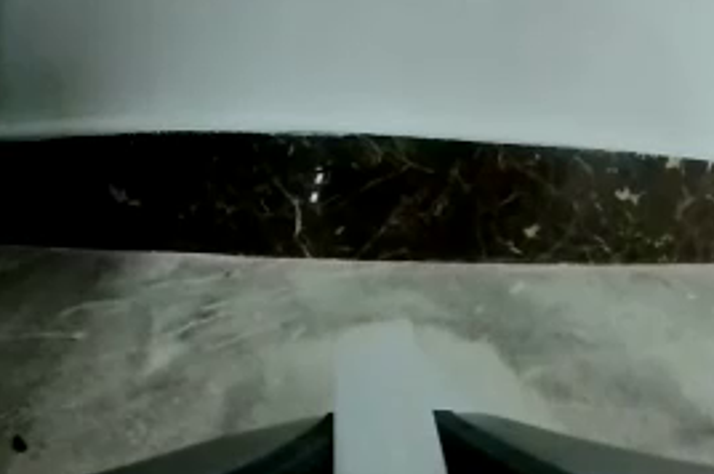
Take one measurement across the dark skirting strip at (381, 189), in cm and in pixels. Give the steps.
True size: about 8.7 cm
Opposite edges: (380, 260), (383, 140)
Size in the image = sqrt((383 - 380)^2 + (260 - 140)^2) = 120 px
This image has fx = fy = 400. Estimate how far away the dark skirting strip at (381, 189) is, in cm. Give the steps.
Distance = focal length * true size / size in the image = 400 * 8.7 / 120 = 29.0 cm
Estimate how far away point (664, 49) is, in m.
0.241
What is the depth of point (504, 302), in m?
0.261
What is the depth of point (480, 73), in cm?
25.0
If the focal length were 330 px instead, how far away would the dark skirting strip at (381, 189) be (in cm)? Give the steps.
Distance = focal length * true size / size in the image = 330 * 8.7 / 120 = 23.9 cm
